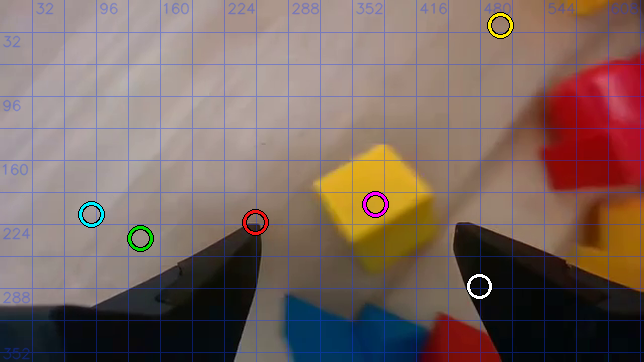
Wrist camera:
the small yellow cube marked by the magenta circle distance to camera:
101 mm
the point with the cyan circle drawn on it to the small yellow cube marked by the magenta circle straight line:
97 mm
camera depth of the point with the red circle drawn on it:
118 mm
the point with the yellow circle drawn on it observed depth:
128 mm
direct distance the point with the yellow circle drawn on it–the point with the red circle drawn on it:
123 mm
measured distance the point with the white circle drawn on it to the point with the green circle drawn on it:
111 mm
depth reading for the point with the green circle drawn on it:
113 mm
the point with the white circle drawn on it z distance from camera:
92 mm
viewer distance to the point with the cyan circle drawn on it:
111 mm
